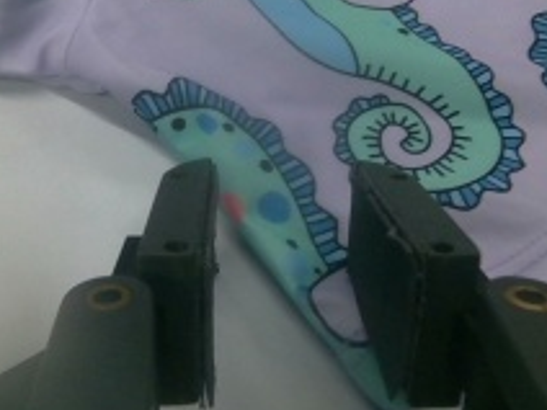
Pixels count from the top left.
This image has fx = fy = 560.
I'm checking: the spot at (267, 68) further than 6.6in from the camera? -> No
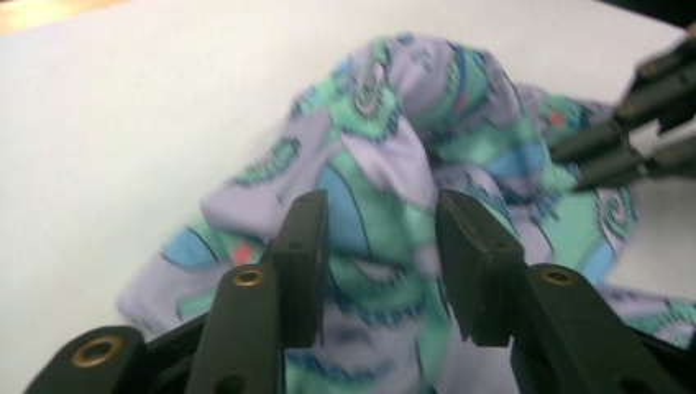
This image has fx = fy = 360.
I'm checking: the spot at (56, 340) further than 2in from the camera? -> Yes
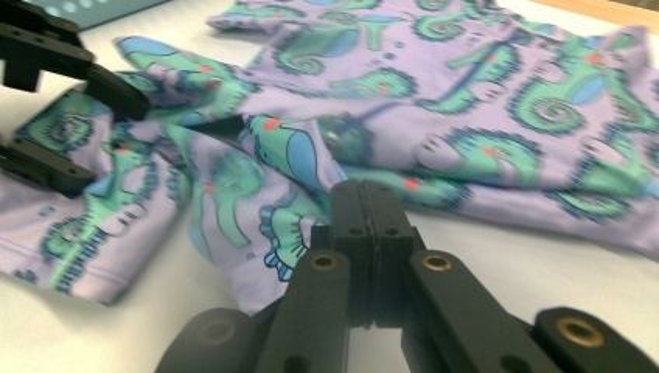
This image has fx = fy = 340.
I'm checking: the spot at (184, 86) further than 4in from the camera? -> Yes
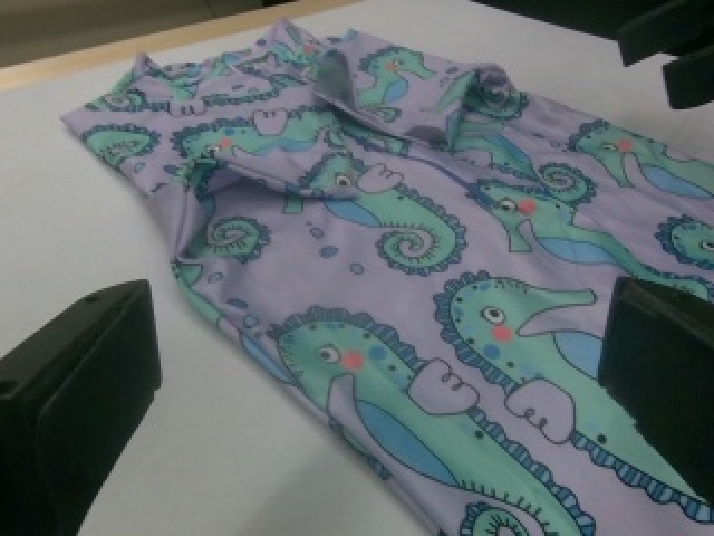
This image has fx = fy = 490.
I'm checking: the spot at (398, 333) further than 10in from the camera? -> No
